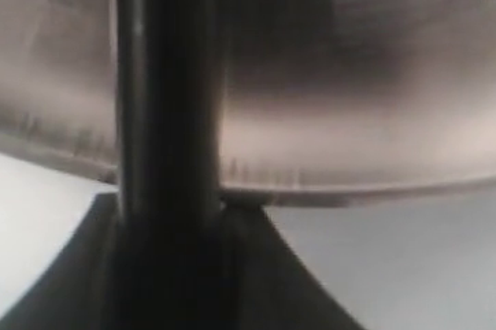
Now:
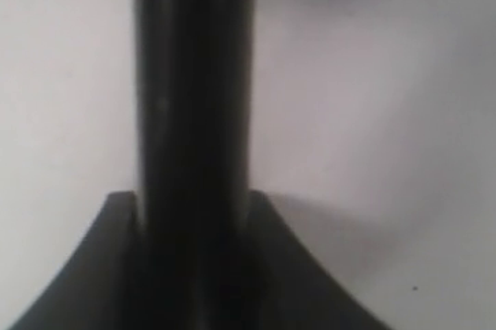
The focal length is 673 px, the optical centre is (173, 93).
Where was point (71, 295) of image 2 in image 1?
on the gripper
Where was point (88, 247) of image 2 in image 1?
on the gripper
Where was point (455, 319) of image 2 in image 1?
out of view
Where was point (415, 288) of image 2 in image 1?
out of view
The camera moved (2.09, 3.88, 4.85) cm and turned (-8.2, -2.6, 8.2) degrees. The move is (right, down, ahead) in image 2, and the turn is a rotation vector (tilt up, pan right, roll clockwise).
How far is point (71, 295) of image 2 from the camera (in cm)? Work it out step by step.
Same point in image 1: it moves with the camera, so can't triangulate
Estimated depth: about 8.3 cm
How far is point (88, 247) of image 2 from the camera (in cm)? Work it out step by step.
Same point in image 1: it moves with the camera, so can't triangulate
Estimated depth: about 9.6 cm
